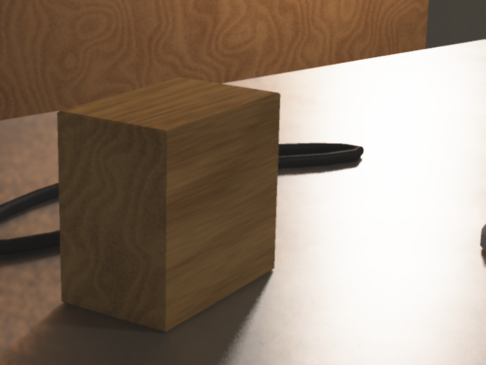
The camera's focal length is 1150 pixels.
(1) The block seen at (167, 198) — depth, in centimeters? Leave out the unit.
Solution: 32.1
(2) Nearer to camera: the spot at pixel (87, 204), or the spot at pixel (350, 75)?
Solution: spot at pixel (87, 204)
(3) Is the spot at pixel (394, 101) less than 29 centimeters from the camera? (Y/N)
Solution: N.
(4) Give the depth of the spot at pixel (409, 36) relative to the camera. In centimeters, please. Leave out the unit.
Solution: 120.5
(5) Is the spot at pixel (283, 189) set back farther from the camera than the spot at pixel (225, 6)? (Y/N)
Solution: N.
(6) How far back from the lens is the spot at pixel (208, 188), in centimeters? Leave out the unit.
Solution: 33.9
(7) How far apart, point to point, are the spot at pixel (208, 188) and the block seen at (167, 198), in centimeters? Leave out the unit.
Solution: 2.1
(8) How far would I have to move to get from the spot at pixel (225, 6) to the spot at pixel (409, 36) in a straight line, in centimeters? Leave out the unit.
Solution: 26.6
